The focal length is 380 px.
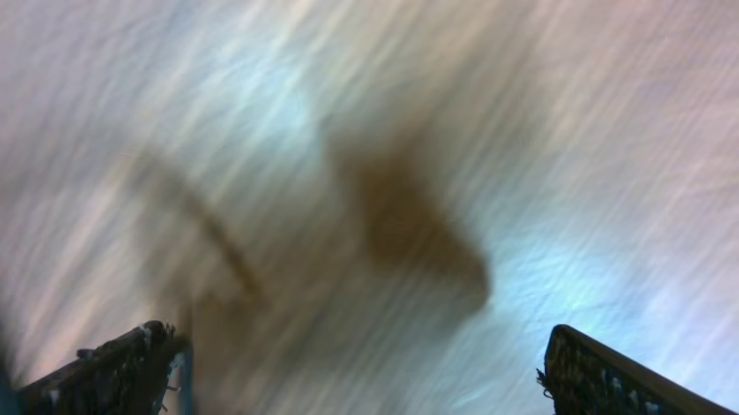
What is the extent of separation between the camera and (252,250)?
11.2 cm

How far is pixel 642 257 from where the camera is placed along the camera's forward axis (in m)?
0.12

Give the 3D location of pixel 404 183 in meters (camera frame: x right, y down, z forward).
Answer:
(0.011, -0.006, 0.109)

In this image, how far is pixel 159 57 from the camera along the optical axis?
0.10 m

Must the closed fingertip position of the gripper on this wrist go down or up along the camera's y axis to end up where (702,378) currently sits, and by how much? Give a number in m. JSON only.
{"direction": "down", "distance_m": 0.022}

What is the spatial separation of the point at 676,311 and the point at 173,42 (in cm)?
17.2

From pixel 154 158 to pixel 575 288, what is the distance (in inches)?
5.22

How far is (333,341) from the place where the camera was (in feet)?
0.39

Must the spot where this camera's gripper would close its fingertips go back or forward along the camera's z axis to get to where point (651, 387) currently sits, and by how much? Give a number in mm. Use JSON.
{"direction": "back", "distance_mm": 32}

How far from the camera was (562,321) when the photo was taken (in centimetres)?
11.8

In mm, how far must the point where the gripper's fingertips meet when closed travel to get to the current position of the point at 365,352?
26

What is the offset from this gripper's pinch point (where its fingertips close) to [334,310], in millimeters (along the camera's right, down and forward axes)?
(-10, -2, 21)

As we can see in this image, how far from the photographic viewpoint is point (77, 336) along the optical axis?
11.5 cm

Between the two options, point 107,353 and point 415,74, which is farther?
point 415,74

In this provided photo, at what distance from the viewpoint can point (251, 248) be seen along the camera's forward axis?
0.366ft

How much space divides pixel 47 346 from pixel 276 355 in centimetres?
7.1

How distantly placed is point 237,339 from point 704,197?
15.0 cm

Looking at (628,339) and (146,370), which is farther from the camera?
(628,339)

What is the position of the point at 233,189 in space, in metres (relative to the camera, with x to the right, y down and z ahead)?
(-0.038, -0.005, 0.108)

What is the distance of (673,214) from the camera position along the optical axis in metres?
0.11

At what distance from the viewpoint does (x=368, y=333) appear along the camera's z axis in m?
0.12

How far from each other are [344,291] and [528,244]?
2.27 inches

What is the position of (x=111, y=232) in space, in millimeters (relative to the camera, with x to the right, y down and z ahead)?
(-75, 8, 110)

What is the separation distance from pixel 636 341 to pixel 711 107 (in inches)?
2.95

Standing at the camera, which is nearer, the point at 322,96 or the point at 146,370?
the point at 146,370
